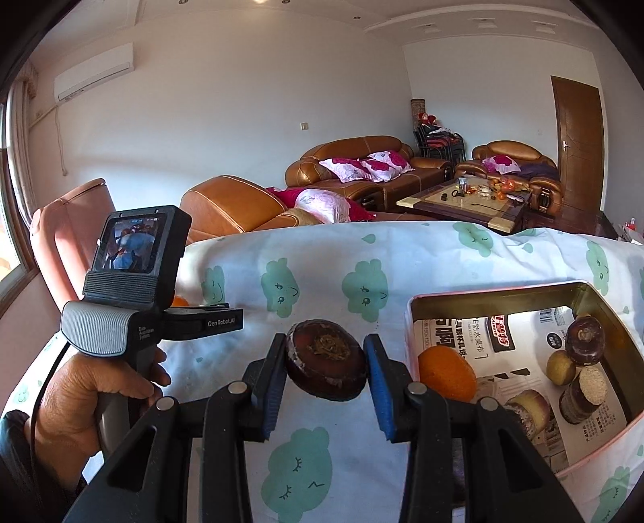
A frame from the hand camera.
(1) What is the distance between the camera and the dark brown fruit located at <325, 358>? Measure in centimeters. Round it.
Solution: 10 cm.
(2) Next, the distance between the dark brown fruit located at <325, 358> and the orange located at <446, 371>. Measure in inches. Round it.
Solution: 3 in.
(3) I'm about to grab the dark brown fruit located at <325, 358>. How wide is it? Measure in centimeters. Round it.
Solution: 3 cm.
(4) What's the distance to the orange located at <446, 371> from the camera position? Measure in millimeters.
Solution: 120 mm.
